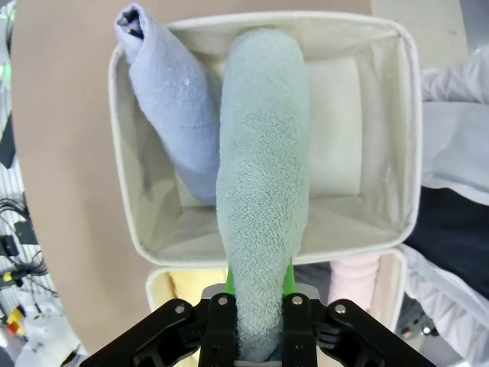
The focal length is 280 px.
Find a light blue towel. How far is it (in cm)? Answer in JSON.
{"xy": [172, 106], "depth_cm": 21.5}
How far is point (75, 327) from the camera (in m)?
0.474
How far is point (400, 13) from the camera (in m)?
0.994
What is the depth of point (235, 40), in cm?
22.2
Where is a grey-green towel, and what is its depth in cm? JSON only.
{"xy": [263, 191], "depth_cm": 12.5}
